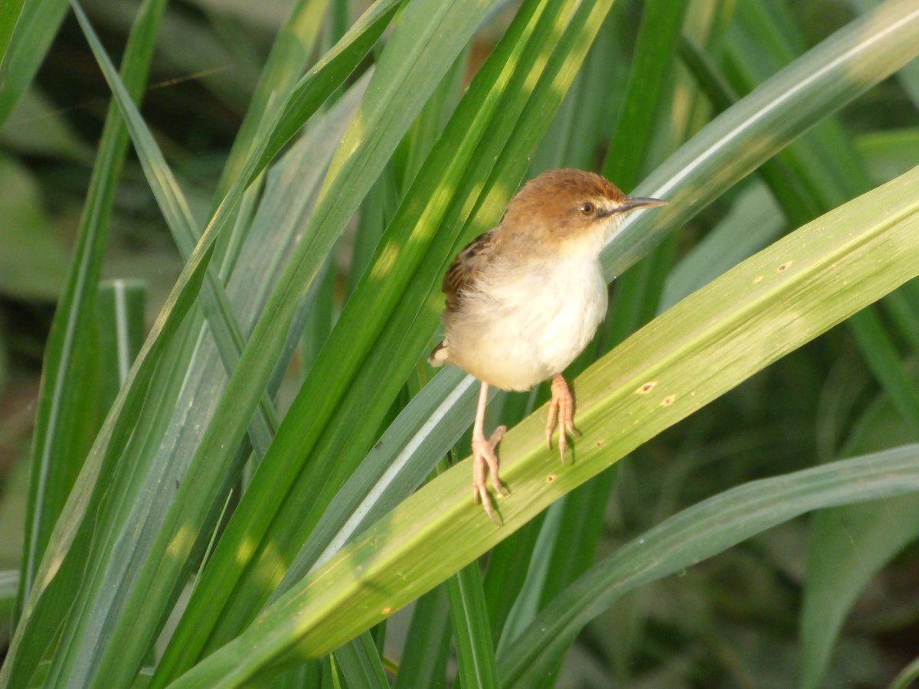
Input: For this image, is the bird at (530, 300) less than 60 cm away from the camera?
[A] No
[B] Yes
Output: B
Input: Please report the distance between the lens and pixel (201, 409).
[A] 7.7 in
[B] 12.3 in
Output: B
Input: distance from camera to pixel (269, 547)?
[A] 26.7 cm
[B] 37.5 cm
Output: A
